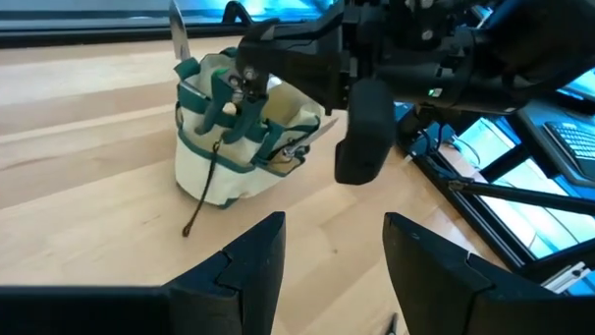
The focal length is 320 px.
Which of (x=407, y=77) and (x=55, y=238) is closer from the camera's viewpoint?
(x=407, y=77)

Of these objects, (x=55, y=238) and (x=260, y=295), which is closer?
(x=260, y=295)

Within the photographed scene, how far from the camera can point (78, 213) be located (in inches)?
13.95

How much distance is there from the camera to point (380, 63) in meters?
0.208

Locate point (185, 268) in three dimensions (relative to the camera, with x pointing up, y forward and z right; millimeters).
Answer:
(-117, 366, -129)

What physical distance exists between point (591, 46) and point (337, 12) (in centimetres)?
14.4

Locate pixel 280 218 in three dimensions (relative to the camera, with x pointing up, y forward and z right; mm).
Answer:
(-16, 98, -5)

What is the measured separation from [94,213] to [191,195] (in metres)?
0.110

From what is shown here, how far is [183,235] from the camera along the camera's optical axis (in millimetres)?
387

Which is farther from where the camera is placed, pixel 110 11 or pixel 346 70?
pixel 110 11

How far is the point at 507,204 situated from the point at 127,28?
860 millimetres

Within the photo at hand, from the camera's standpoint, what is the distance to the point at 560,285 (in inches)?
19.96

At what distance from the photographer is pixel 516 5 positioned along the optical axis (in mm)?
172

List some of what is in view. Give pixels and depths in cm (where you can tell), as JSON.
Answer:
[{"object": "thin cord", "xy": [199, 202]}, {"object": "gardening bag", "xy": [233, 167], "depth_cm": 35.8}]

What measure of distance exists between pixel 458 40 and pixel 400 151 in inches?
19.07

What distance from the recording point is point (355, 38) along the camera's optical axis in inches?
8.45

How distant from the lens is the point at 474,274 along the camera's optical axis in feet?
0.207

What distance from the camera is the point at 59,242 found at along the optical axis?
0.332 meters
